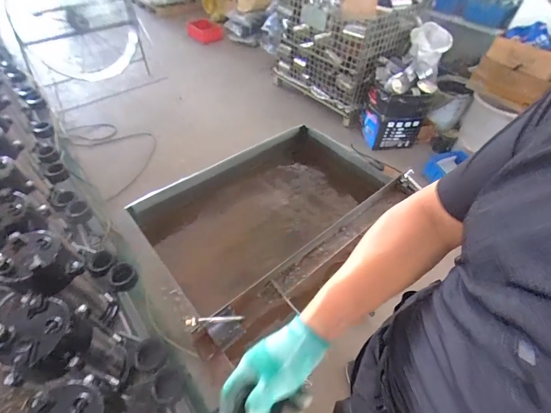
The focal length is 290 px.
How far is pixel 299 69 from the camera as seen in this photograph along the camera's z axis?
2.305 m

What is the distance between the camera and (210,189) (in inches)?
37.27

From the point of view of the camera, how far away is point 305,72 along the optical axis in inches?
90.32

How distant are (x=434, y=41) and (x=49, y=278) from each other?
2241mm

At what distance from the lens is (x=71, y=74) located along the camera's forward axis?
2.107 meters

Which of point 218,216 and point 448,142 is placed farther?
point 448,142

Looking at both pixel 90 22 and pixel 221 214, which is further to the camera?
pixel 90 22

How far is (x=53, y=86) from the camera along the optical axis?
2224 mm

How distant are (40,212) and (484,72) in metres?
2.117

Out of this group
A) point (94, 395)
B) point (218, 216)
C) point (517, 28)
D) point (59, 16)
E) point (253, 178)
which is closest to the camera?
point (94, 395)

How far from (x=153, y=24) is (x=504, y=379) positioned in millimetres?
2687

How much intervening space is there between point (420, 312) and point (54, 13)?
2.550 metres

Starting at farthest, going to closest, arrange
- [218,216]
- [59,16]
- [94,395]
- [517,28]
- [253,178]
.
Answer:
[59,16] → [517,28] → [253,178] → [218,216] → [94,395]

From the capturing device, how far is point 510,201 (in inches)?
9.32

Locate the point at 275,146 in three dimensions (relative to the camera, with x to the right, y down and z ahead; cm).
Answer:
(-0.1, -21.3, 103.9)

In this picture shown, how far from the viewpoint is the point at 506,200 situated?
0.241m

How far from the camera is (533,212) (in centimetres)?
21.2

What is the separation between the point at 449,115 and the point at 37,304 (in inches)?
91.59

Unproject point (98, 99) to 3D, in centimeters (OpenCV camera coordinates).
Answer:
(-142.4, -86.3, 235.4)

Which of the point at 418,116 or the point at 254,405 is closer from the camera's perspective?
the point at 254,405

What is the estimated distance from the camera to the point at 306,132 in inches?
42.11

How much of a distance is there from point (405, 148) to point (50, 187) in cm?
207.1

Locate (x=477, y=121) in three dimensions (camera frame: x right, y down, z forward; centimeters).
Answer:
(128.1, -54.3, 185.9)
